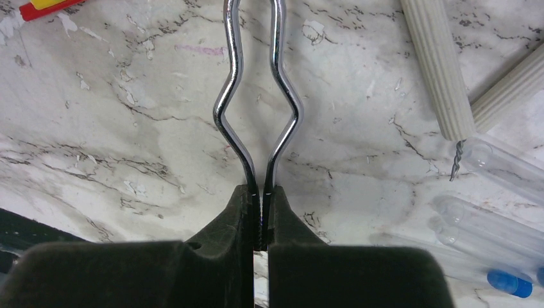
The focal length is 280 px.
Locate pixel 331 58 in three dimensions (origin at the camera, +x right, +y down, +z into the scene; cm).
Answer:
(2.2, -3.7, 10.5)

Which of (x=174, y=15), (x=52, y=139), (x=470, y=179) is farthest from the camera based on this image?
(x=52, y=139)

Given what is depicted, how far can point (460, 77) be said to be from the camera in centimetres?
9.2

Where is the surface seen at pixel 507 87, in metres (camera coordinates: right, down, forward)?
(0.082, -0.024, 0.097)

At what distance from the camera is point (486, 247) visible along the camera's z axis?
0.489 feet

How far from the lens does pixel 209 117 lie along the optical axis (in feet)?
0.427

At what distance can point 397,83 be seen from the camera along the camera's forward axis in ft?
0.347

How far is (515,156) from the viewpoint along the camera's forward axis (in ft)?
0.378

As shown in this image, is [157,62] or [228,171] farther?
[228,171]

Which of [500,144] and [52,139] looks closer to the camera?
[500,144]

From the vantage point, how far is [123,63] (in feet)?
0.397

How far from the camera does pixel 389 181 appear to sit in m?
0.134

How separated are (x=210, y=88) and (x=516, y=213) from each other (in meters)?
0.156

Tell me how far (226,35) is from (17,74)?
0.369 feet

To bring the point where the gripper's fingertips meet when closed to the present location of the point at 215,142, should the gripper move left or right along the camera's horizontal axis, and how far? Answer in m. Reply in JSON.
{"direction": "left", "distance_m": 0.023}

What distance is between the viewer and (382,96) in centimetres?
11.0

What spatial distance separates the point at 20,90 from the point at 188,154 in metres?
0.090

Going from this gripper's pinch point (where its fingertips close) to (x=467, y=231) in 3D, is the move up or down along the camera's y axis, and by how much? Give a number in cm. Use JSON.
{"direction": "down", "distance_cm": 2.1}

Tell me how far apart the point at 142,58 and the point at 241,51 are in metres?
0.045

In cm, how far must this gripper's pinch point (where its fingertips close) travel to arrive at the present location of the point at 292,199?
1.7

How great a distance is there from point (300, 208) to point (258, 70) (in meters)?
0.080

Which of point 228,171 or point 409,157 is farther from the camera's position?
point 228,171

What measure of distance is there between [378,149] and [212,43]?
0.275 feet

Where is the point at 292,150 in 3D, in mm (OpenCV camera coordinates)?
(9, -2, 133)

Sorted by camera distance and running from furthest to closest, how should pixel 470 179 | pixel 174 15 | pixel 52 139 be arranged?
pixel 52 139
pixel 470 179
pixel 174 15

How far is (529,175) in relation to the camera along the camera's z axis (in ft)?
0.391

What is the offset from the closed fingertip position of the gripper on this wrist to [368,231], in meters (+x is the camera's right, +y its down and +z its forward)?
(0.059, 0.024, 0.009)
